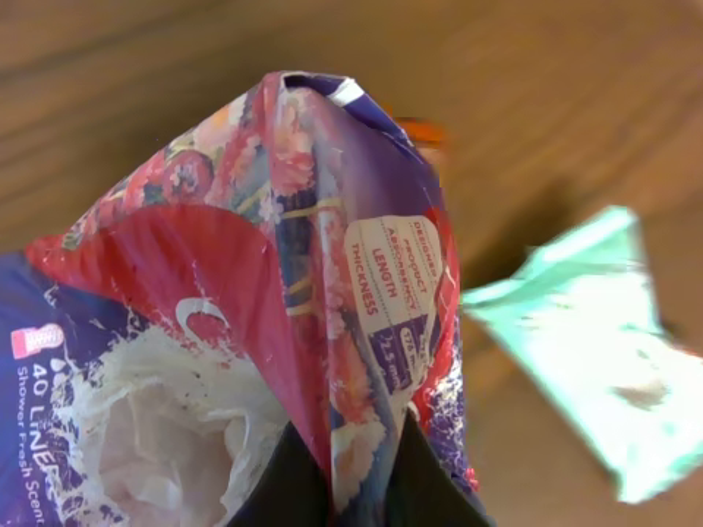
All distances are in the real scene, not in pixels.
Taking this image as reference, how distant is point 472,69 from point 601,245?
0.119 m

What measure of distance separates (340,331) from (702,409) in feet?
0.693

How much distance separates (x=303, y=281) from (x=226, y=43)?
210 millimetres

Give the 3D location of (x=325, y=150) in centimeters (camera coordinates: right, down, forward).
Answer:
(-0.4, -1.8, 7.4)

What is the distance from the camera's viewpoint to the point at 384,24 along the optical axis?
0.839 feet

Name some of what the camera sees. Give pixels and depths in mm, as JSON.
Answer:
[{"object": "mint green packet", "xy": [609, 352], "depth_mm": 208}]

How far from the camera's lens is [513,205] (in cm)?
25.3

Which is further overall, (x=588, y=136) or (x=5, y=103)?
(x=588, y=136)

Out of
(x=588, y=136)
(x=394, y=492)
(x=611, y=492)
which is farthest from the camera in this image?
(x=588, y=136)

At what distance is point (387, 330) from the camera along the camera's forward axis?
71 millimetres

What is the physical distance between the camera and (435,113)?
254mm

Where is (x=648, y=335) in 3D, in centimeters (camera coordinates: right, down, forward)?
(12.8, 3.1, 20.6)

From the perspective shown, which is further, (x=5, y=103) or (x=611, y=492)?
(x=611, y=492)

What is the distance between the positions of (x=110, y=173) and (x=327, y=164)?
0.184 metres

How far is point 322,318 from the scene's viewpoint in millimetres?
69

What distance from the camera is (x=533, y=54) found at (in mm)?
269

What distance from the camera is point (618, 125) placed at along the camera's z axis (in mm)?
271

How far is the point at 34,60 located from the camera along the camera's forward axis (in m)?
0.220
